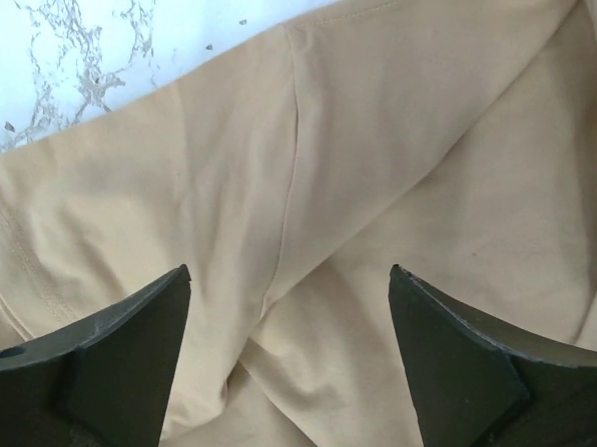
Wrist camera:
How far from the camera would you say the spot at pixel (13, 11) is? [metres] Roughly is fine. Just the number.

0.24

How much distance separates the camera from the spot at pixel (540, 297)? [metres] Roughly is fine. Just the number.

0.19

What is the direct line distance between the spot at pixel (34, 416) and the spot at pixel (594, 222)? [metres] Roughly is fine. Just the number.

0.21

